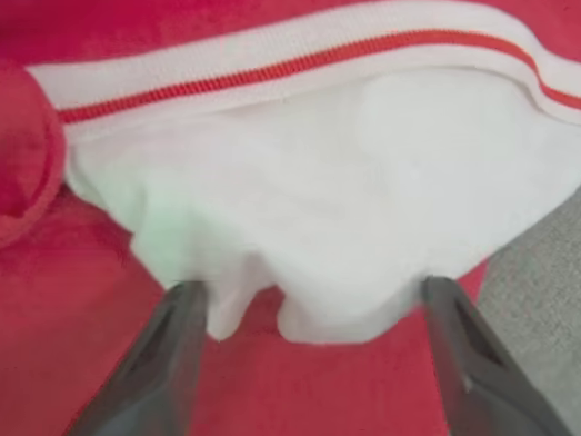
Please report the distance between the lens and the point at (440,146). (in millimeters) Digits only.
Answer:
125
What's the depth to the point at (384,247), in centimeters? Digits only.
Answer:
11.4
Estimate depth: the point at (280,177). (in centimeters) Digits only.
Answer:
11.3
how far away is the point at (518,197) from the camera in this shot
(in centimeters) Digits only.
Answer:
13.5
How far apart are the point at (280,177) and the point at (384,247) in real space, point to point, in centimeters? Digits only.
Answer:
2.6
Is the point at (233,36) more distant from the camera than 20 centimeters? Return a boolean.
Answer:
false
